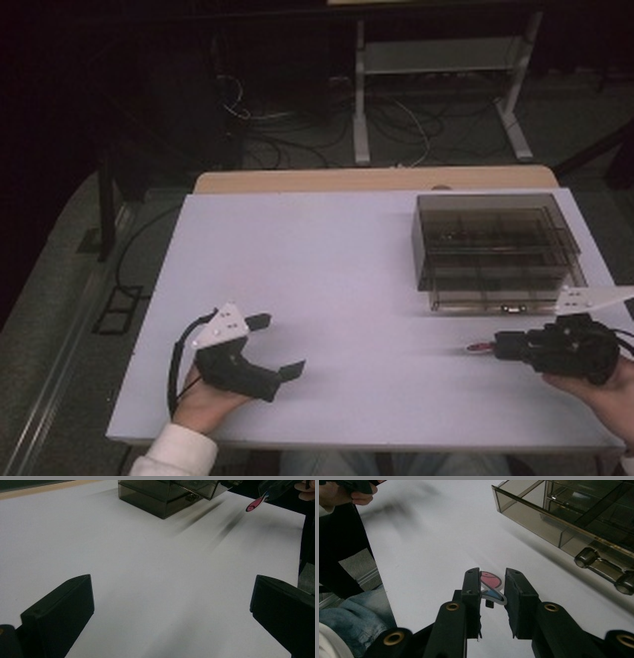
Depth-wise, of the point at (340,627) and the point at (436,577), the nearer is the point at (436,577).
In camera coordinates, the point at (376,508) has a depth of 41.4 cm.
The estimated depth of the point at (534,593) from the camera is 7.4 cm.
